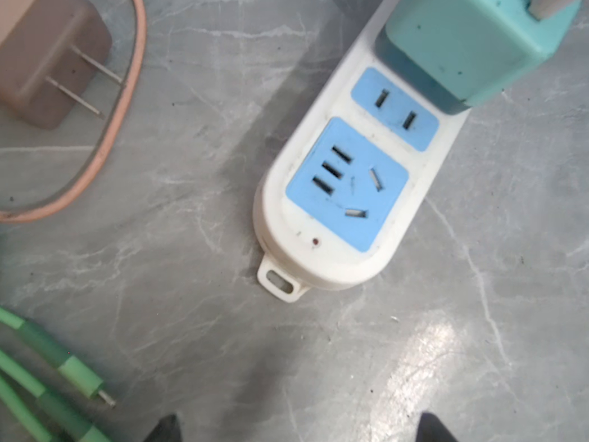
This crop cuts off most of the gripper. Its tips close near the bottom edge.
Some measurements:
Question: What direction, left or right, puts the gripper in line with the pink plug at x=0, y=24?
Options: left | right
Answer: left

Question: How much further along its pointing direction must the tool tip go to reach the level of the pink plug at x=0, y=24?
Options: 4.0 inches | 6.1 inches | 2.6 inches
Answer: 2.6 inches

Question: How much higher or lower than the tool line is the pink plug at x=0, y=24, as seen by the wrist camera?
Options: 3.4 inches up | 3.4 inches down
Answer: 3.4 inches up

